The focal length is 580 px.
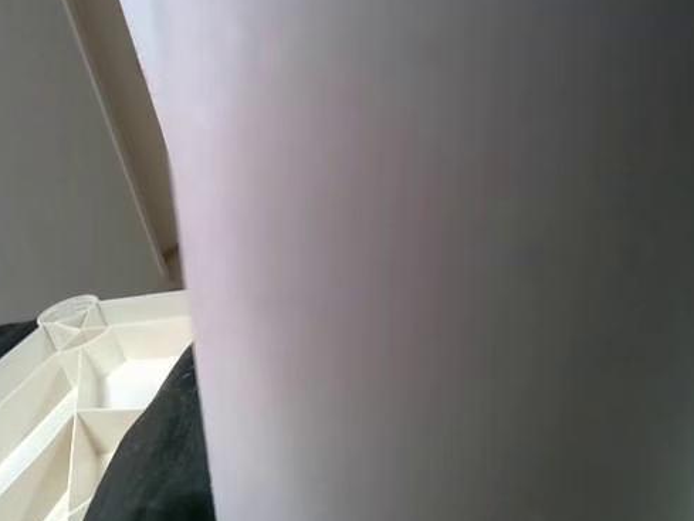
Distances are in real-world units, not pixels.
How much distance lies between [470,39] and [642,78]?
0.043 feet

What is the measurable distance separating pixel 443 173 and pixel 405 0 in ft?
0.045

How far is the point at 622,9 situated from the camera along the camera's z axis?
0.042 meters

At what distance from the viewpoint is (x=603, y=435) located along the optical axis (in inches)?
2.12

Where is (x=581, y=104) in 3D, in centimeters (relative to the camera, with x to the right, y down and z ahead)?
(1.8, -1.2, 4.4)

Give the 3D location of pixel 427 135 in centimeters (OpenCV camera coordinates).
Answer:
(0.6, -1.0, 4.6)

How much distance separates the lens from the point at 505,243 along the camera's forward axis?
4.8 centimetres

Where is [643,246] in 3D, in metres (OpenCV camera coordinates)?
(0.024, -0.001, 0.047)

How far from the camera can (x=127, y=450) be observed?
6.5 centimetres

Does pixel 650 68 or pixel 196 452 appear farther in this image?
pixel 196 452

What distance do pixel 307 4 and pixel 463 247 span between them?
2.3cm

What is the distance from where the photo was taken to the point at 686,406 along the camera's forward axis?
0.054m

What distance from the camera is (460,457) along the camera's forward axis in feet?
0.179

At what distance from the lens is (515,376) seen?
5.1 centimetres

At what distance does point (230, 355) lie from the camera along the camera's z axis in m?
0.060

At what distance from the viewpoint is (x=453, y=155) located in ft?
0.152

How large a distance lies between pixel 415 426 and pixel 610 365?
18 mm
